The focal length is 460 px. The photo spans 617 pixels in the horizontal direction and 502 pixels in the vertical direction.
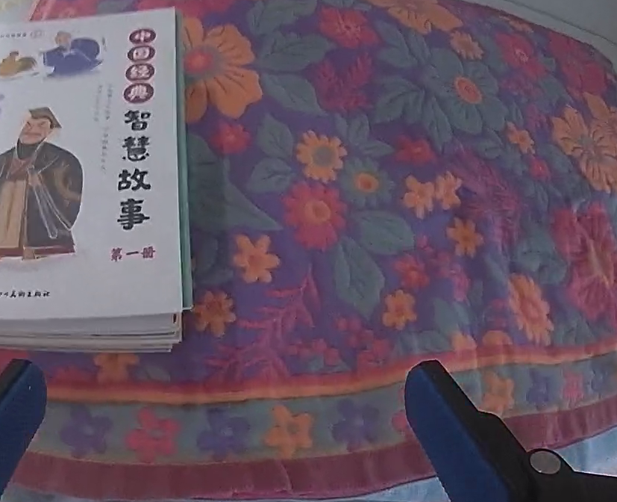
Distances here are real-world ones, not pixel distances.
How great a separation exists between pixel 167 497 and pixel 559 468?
7.40 inches

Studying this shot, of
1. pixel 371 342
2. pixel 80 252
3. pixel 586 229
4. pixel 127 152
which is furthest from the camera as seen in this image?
pixel 586 229

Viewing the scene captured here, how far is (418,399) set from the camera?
10.9 centimetres

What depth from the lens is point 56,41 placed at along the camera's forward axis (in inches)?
10.15

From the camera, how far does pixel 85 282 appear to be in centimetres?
19.5

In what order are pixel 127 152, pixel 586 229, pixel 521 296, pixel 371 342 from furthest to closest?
pixel 586 229
pixel 521 296
pixel 371 342
pixel 127 152

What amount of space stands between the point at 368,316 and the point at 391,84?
8.50 inches

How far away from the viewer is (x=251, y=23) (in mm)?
382

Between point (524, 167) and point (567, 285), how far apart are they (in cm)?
11.2

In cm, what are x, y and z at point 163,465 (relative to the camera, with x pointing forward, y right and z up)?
(20.9, -7.0, -11.1)

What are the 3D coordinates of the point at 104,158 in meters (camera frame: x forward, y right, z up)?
(0.226, -0.109, 0.050)

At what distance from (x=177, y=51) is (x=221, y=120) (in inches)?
2.63

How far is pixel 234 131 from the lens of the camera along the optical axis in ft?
1.07

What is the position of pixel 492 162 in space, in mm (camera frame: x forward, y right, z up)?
(375, 164, 74)

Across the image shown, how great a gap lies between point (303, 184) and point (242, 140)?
56 mm

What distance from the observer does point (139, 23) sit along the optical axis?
277 millimetres

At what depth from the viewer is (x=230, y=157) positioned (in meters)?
0.31

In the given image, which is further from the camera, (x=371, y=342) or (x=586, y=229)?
(x=586, y=229)

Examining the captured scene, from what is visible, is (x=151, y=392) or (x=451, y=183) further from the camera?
(x=451, y=183)

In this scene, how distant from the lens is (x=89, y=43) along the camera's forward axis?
26.2cm

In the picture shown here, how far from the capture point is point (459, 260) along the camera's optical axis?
32.1 centimetres

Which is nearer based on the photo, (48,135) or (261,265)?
(48,135)

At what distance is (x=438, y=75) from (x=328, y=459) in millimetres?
348
